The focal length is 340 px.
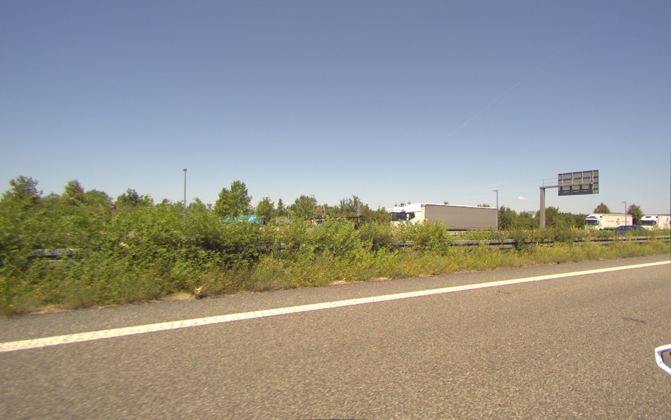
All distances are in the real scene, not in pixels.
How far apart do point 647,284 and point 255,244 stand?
8.90m

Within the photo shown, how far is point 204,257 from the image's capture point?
6876mm

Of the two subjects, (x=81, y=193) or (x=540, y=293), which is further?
(x=81, y=193)

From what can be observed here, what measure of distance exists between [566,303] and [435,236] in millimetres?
4908

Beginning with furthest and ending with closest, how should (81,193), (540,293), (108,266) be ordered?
(81,193)
(540,293)
(108,266)

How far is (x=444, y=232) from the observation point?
10.7 meters

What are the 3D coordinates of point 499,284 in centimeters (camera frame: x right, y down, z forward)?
(358, 152, 760)

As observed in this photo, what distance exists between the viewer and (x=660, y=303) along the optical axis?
6109 millimetres

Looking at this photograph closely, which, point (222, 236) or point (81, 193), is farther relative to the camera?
point (81, 193)

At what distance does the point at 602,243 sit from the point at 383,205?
156 feet

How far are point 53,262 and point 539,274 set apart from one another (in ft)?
34.3

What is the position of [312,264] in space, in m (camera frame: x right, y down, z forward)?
(-0.56, 1.09, 7.52)

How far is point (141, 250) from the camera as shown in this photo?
6551 mm

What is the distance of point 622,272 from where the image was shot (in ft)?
31.4

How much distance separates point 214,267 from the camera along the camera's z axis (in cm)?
688

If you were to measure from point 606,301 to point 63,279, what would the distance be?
31.4ft

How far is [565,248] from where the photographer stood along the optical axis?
12848mm

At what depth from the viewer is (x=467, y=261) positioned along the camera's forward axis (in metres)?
9.96

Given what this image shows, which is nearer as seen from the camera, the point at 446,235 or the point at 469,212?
the point at 446,235

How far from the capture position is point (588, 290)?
22.9 feet

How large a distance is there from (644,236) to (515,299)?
16.7 m

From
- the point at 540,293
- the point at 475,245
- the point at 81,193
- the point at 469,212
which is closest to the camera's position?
the point at 540,293

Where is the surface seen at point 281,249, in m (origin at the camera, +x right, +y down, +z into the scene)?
(-1.32, 0.83, 8.01)
